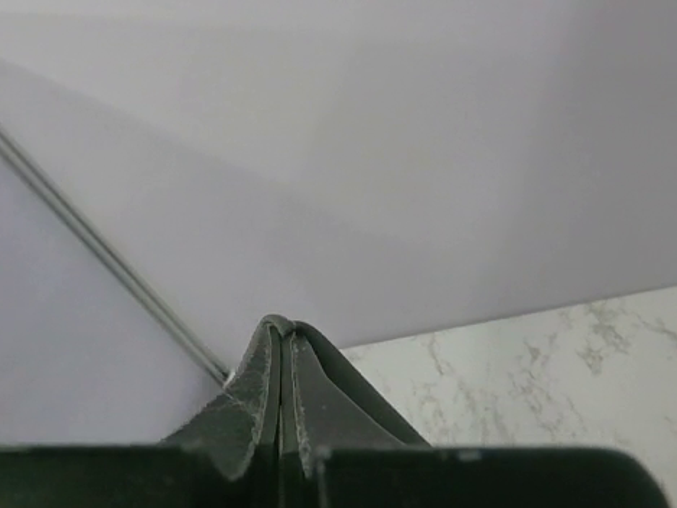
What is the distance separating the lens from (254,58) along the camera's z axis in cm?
74.7

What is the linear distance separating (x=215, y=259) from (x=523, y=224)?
529mm

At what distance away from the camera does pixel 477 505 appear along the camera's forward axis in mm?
32

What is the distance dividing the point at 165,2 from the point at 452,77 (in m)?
0.382

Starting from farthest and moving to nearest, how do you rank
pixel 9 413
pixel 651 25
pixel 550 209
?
pixel 9 413 > pixel 550 209 > pixel 651 25

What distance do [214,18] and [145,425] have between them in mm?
764

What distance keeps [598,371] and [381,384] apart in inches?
13.30

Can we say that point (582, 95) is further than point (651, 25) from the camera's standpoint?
Yes

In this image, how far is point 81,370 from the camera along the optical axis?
0.986 m

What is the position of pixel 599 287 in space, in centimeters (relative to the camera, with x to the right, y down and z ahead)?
(38.2, 5.0, 86.1)

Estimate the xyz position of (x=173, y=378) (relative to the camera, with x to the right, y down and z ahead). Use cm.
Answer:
(-34.8, 26.4, 116.2)

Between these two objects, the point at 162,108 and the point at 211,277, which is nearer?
the point at 162,108

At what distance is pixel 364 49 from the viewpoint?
0.706m

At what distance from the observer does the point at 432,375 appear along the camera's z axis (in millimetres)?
927

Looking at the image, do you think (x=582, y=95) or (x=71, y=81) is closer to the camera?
(x=582, y=95)

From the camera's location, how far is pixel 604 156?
727 mm

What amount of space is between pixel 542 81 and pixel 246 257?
555 mm

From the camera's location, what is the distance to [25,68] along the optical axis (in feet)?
2.761

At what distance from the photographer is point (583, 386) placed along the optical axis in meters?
0.777

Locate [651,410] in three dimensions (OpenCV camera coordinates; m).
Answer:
(0.376, 0.189, 0.708)

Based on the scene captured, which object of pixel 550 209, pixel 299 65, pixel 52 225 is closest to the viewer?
pixel 299 65

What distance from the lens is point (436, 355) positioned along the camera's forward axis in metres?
0.955

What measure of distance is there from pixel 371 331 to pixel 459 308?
177mm
